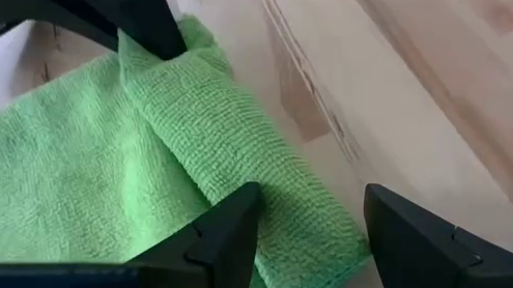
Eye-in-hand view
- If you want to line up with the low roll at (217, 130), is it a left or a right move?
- Left, I think.
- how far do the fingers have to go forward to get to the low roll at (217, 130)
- Looks like 1.6cm.
